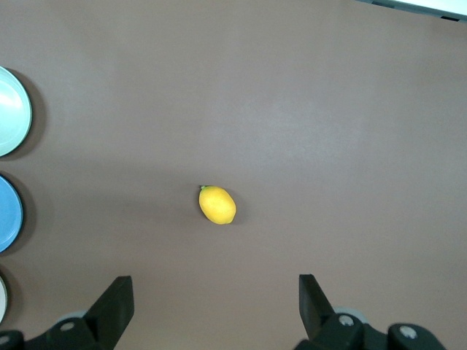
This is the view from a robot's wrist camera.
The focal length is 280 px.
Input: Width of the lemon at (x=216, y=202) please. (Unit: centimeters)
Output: ~7.0 cm
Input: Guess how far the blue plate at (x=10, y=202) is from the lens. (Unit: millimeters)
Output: ~604 mm
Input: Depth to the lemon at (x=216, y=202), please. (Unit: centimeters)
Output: ~55.4 cm
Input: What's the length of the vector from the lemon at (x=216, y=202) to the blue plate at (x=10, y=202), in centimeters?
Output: ~45.1 cm
